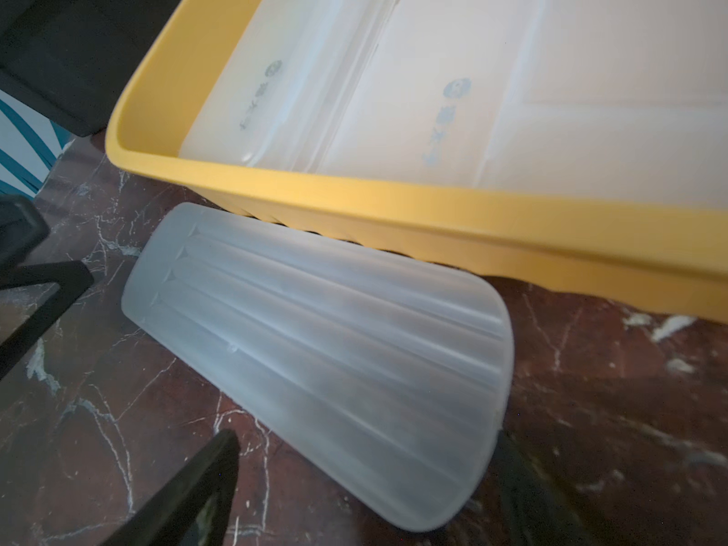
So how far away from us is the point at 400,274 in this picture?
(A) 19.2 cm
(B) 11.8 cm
(B) 11.8 cm
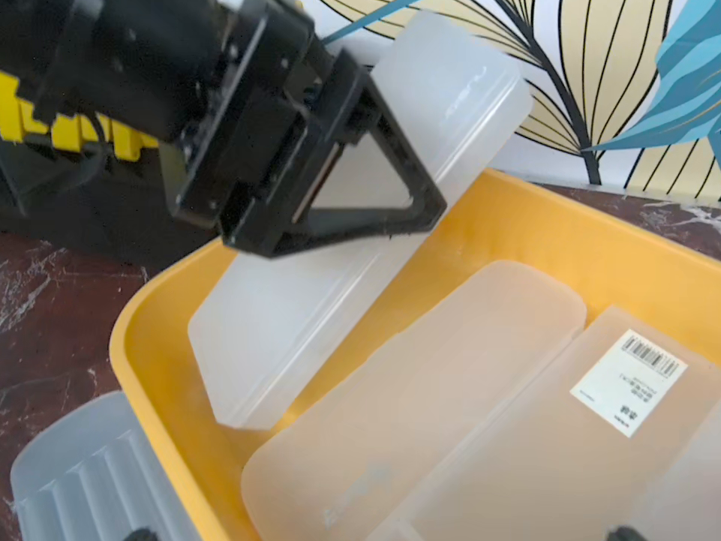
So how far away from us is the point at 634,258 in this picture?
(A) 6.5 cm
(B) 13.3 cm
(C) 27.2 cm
(C) 27.2 cm
